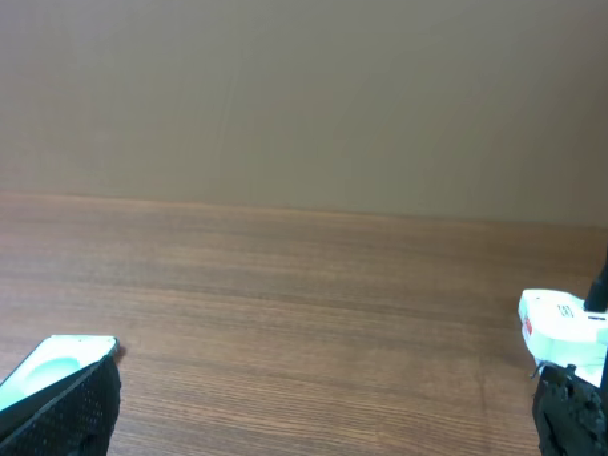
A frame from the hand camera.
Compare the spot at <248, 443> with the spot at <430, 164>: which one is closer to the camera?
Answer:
The spot at <248, 443>
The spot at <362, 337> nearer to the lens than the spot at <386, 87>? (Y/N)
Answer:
Y
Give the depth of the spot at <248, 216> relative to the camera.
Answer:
638 millimetres
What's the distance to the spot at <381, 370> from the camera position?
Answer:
351 millimetres
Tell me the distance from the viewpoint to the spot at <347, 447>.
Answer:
288 millimetres
